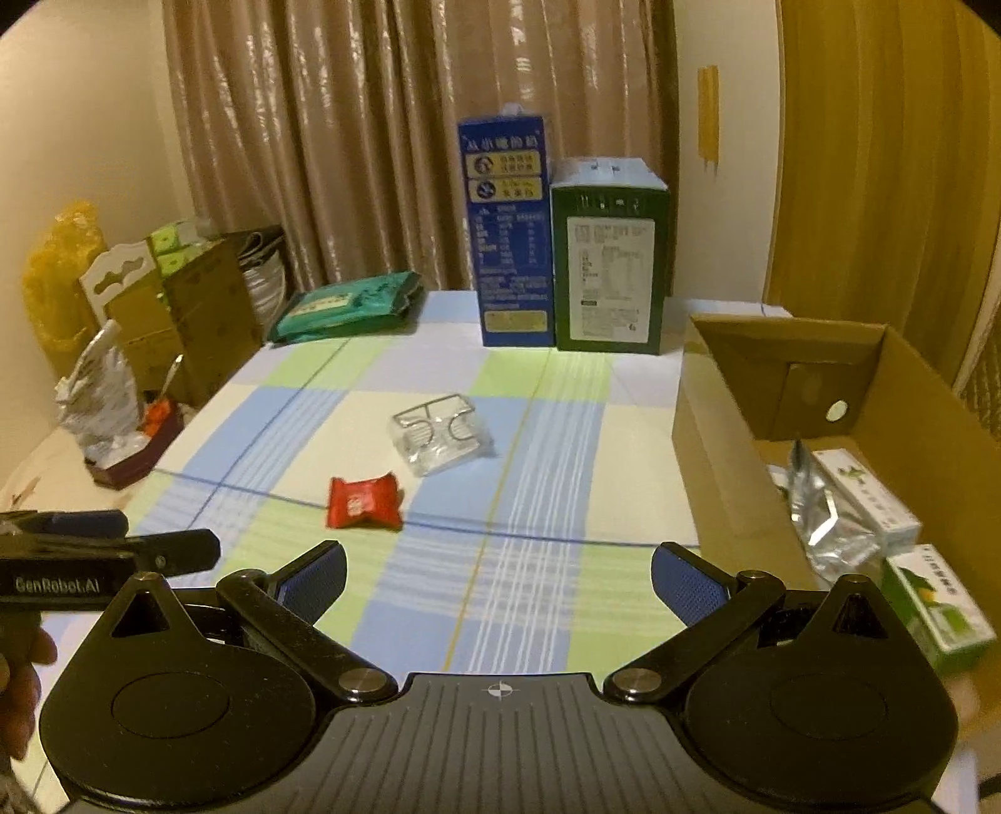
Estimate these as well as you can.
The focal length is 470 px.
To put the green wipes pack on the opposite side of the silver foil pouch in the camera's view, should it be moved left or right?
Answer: right
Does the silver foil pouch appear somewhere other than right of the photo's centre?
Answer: no
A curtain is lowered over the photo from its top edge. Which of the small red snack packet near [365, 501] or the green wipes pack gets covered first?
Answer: the green wipes pack
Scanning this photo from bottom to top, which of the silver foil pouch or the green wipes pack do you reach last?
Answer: the green wipes pack
